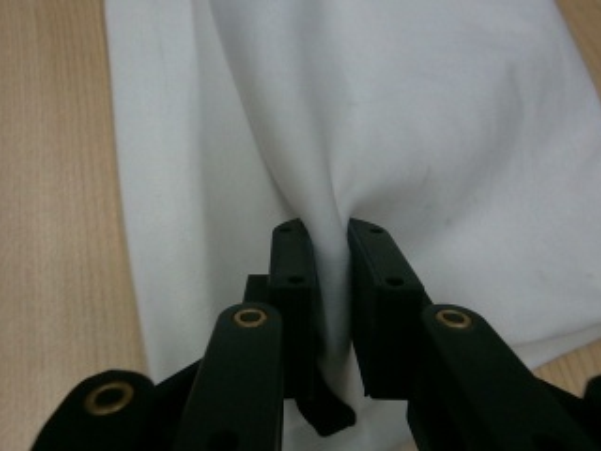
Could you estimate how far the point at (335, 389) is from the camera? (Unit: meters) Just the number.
0.091
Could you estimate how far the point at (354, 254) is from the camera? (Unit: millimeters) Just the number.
96
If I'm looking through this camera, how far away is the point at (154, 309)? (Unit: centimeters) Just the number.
11.9
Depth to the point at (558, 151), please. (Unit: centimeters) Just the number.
17.0
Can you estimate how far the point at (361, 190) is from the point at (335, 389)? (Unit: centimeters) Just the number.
5.6
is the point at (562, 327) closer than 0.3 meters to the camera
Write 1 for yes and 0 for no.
1
